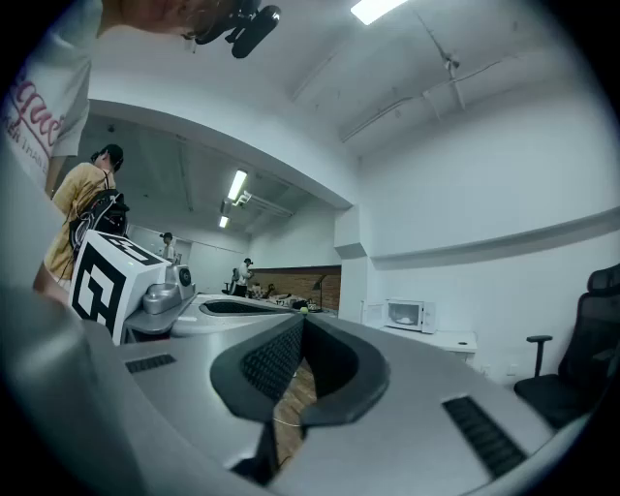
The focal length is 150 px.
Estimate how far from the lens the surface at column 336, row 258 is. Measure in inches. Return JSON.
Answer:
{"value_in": 86.9}
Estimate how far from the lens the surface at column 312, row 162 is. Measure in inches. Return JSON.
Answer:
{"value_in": 61.0}
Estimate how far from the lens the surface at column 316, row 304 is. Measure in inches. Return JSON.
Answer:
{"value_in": 82.7}
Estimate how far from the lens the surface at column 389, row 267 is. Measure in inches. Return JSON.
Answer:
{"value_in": 63.1}
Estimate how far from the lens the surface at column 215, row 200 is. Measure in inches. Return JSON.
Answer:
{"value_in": 178.2}
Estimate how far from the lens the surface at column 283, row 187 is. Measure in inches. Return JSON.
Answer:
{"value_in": 133.4}
